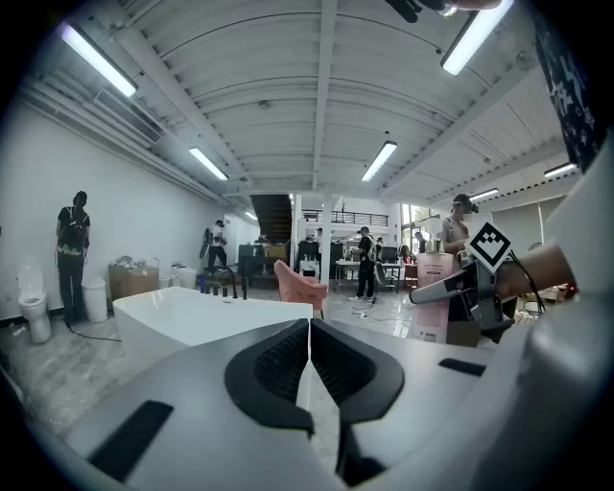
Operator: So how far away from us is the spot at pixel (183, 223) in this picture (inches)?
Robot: 123.1 inches
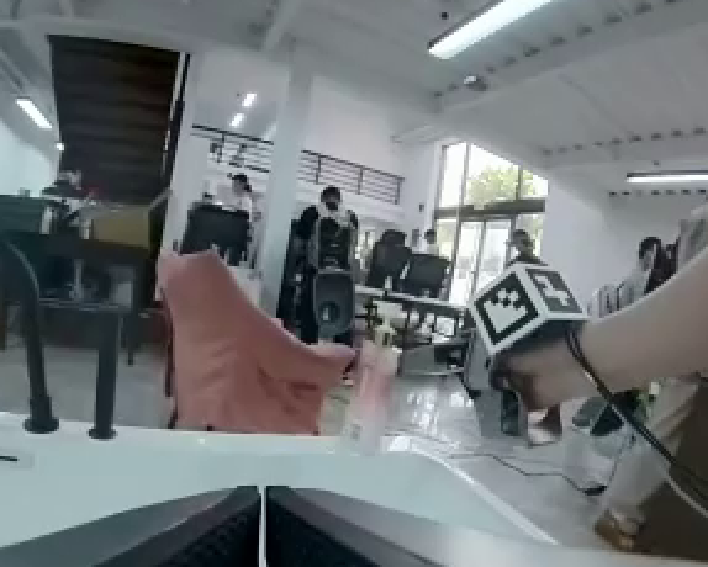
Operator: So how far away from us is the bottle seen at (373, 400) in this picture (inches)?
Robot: 24.2 inches
